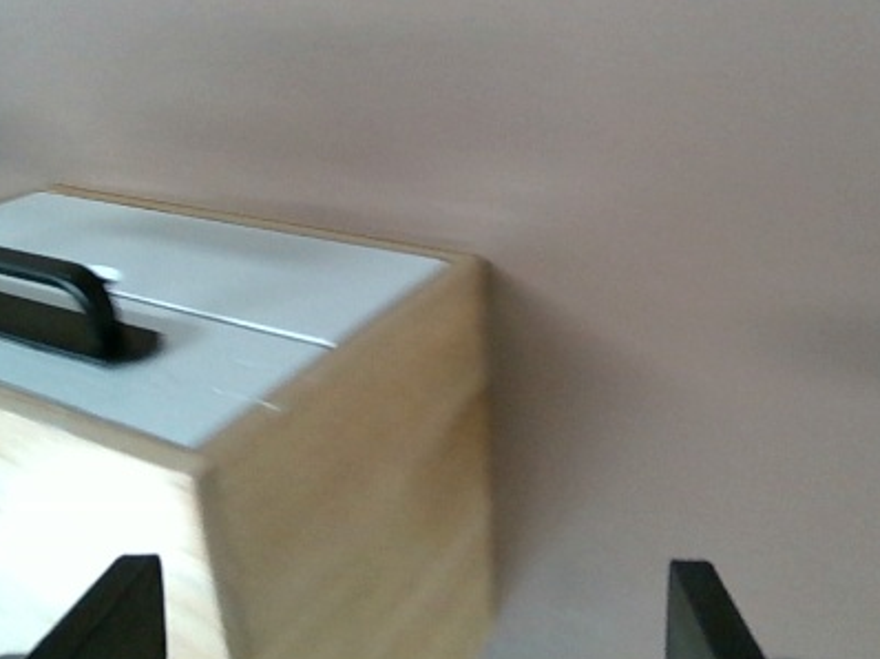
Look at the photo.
Q1. On a centred gripper, which side is a bumper pad against the box at column 295, row 445 least needed, right or left?
A1. right

Q2. Is the left half of the image free of the part of the box at column 295, row 445?
A2. no

